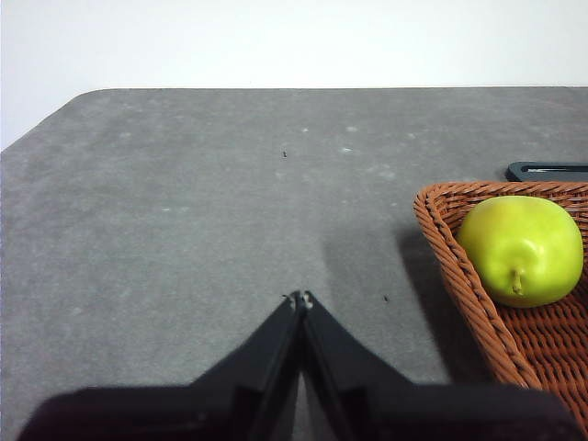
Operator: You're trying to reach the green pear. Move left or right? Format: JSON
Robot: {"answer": "right"}
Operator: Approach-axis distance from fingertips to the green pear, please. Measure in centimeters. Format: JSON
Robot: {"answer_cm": 9.8}
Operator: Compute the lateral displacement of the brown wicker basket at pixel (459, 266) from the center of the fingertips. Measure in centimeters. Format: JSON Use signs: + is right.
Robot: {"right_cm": 8.8}
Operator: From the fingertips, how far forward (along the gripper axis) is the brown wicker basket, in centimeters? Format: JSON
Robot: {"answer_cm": 9.3}
